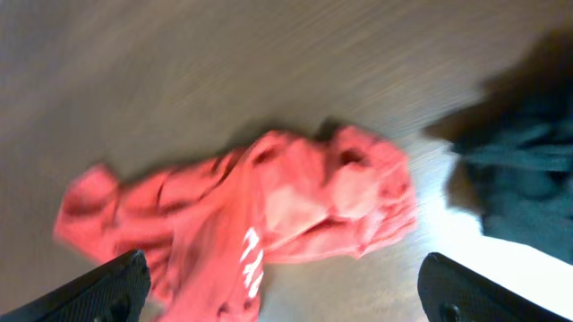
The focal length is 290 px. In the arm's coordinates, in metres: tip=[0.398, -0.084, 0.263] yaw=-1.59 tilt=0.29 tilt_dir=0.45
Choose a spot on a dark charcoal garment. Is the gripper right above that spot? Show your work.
Dark charcoal garment: pixel (525, 174)
Where the gripper would land: (313, 153)
Error right in the image ≈ 0.216 m
Error up in the image ≈ -0.013 m
Image right, in the arm's axes = (cos(yaw), sin(yaw)) = (cos(-1.59), sin(-1.59)) = (-0.019, -1.000)
Image up, in the arm's axes = (-sin(yaw), cos(yaw)) = (1.000, -0.019)
Move = error right × image right + error up × image up = 0.216 × (-0.019, -1.000) + (-0.013) × (1.000, -0.019) = (-0.017, -0.216) m
New position = tip + move = (0.398, -0.084) + (-0.017, -0.216) = (0.381, -0.300) m
Distance to move = √((-0.017)² + (-0.216)²) = 0.217 m
Lined up (within 0.02 m)? 0.217 ≥ 0.02, so no
